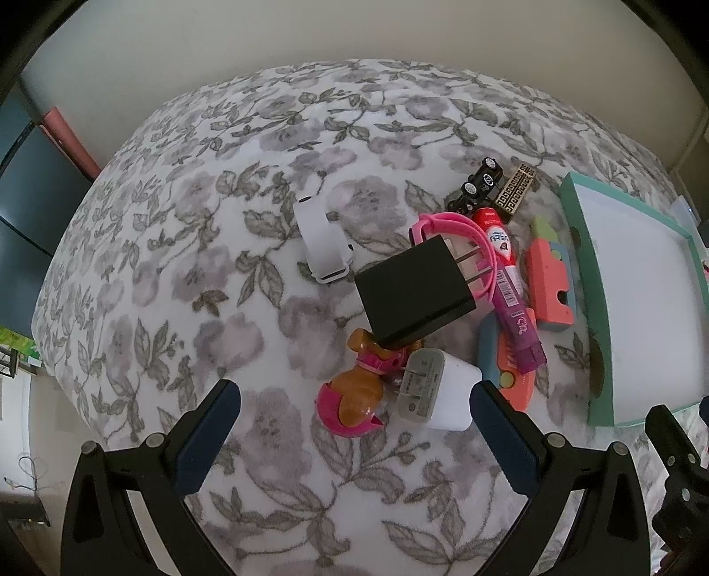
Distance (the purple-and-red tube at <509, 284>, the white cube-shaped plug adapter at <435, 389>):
9cm.
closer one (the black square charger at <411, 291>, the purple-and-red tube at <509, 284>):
The black square charger.
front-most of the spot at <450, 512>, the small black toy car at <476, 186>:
The spot at <450, 512>.
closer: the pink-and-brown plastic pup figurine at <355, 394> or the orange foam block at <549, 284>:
The pink-and-brown plastic pup figurine.
